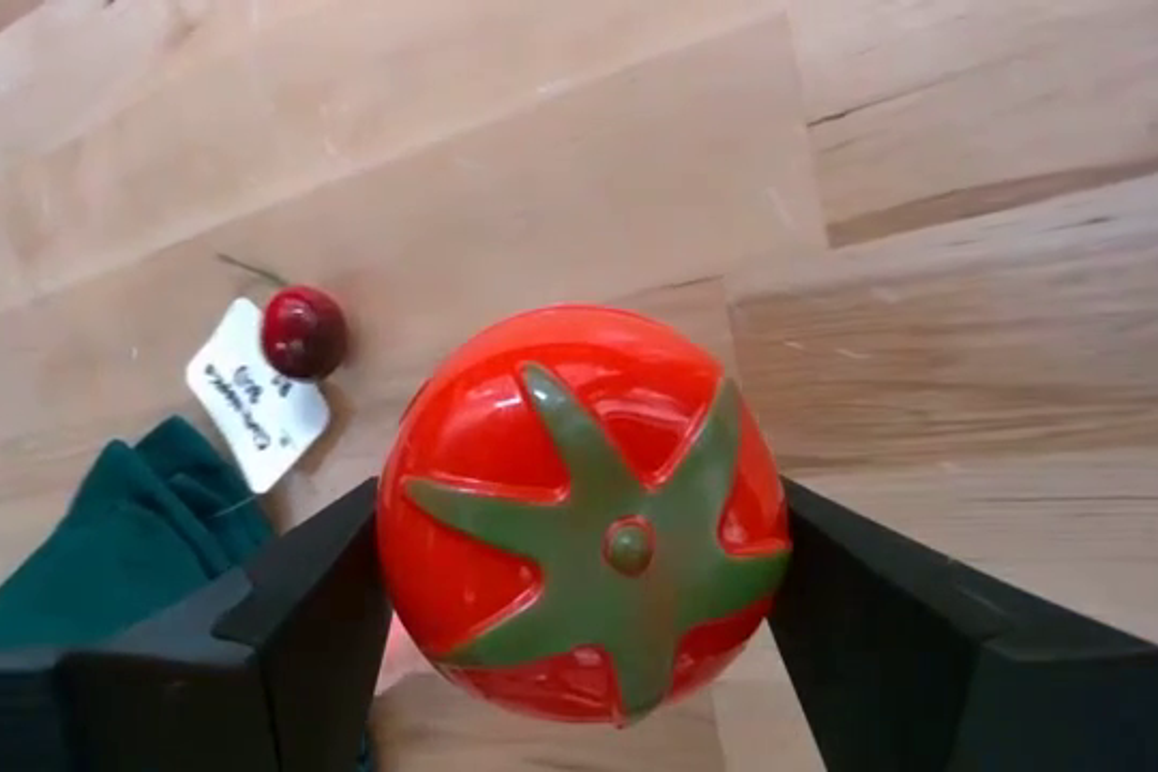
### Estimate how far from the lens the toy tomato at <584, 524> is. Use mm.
I'd estimate 77 millimeters.

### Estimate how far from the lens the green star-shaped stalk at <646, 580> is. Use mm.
I'd estimate 78 millimeters.

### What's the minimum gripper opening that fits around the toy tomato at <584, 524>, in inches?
It measures about 1.9 inches.

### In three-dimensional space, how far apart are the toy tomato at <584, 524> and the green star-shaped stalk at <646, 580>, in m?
Estimated: 0.010 meters.

